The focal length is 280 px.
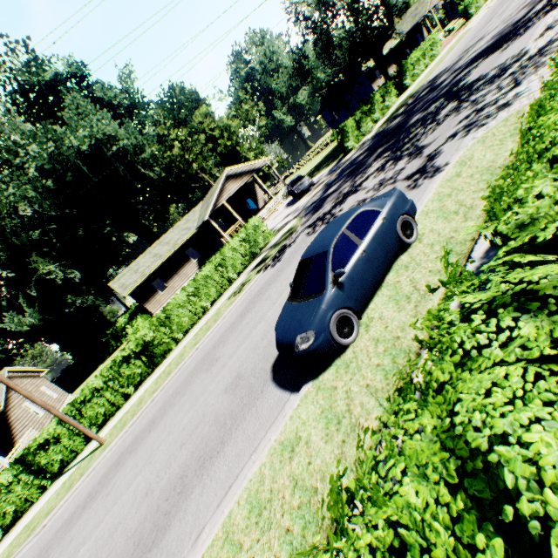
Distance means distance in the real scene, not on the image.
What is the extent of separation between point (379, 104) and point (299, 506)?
3135cm

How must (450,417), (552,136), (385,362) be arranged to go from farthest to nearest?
(385,362) → (552,136) → (450,417)

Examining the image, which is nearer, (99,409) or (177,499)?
(177,499)

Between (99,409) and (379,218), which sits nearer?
(379,218)

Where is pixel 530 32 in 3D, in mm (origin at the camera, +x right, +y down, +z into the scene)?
(11903, -11656, 13203)

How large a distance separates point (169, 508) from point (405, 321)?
631 cm

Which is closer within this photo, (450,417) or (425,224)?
(450,417)

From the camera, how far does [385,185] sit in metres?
11.6

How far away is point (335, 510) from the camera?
175cm

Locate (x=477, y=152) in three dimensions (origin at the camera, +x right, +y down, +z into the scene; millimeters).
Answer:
(5629, -3600, 7918)

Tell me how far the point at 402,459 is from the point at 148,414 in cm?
1212

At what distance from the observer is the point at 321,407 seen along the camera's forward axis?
4.94 m

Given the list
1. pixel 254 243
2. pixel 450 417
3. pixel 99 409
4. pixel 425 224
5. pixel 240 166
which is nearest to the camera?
pixel 450 417

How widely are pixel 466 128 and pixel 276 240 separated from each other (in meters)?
11.3

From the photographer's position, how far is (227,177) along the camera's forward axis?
2944 centimetres

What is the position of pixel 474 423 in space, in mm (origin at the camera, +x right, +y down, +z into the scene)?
(973, 717, 1387)

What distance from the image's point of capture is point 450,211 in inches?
262

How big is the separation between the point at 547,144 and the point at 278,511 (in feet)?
18.4

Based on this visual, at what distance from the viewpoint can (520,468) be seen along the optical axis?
112 centimetres

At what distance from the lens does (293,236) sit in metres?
16.3

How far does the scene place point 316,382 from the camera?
553 cm

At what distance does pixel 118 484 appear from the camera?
28.0 feet

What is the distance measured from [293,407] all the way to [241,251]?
14.4 meters
